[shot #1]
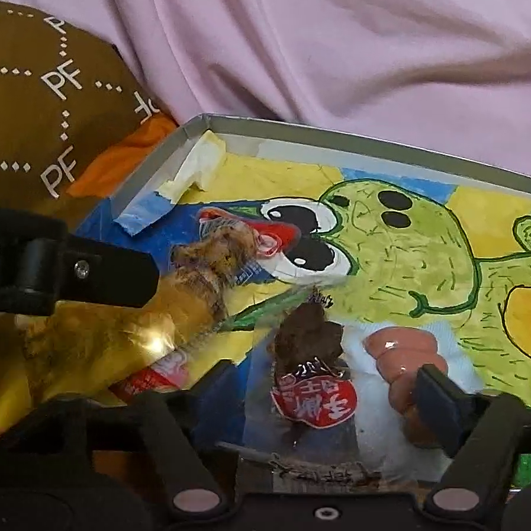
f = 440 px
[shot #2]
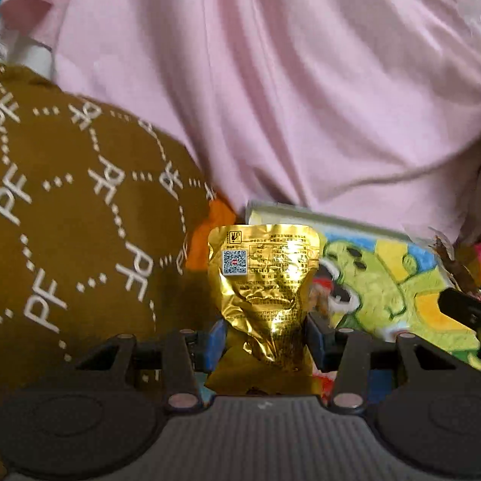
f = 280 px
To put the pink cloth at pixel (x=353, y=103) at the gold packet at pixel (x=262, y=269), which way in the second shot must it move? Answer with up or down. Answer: down
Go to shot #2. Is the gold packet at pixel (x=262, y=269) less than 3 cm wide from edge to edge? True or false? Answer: false
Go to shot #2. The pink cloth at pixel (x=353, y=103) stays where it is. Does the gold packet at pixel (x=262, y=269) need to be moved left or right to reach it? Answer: right
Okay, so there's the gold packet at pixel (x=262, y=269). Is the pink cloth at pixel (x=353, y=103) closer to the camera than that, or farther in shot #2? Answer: farther
